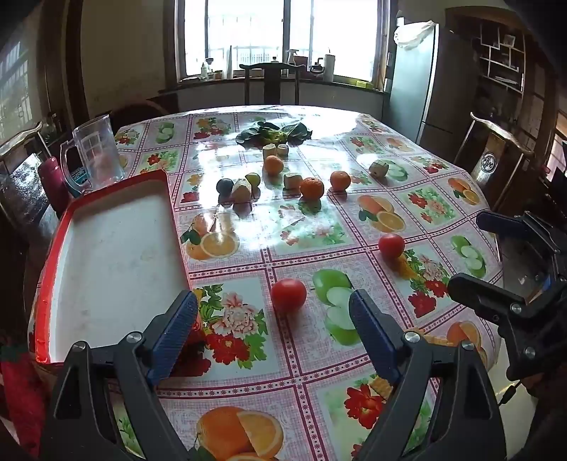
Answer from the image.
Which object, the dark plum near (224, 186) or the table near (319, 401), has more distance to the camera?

The dark plum.

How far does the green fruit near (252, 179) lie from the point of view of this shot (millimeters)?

333 millimetres.

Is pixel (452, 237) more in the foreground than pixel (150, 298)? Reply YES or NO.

NO.

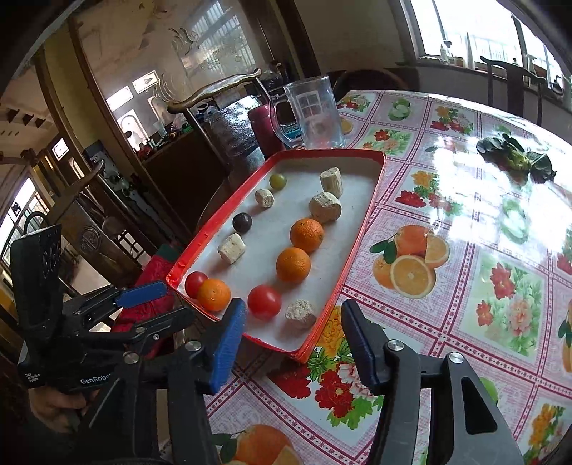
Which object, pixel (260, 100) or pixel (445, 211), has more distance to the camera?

Pixel (260, 100).

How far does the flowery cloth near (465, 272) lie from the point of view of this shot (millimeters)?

163 millimetres.

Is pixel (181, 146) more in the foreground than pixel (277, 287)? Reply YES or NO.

NO.

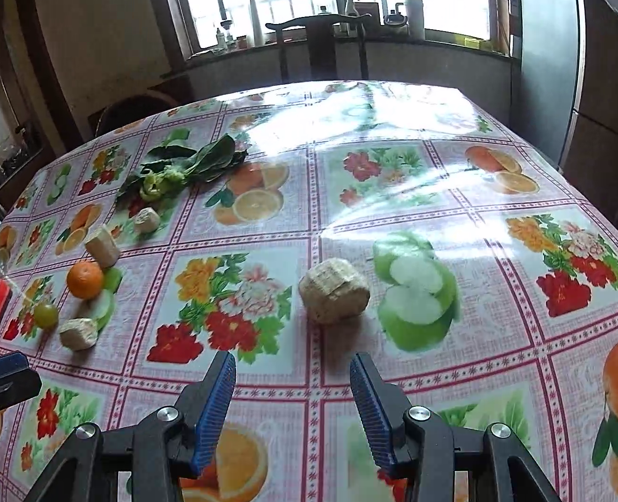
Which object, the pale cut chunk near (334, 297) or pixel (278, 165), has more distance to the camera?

Pixel (278, 165).

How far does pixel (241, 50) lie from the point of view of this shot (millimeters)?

1181 millimetres.

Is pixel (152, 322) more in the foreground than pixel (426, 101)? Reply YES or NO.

YES.

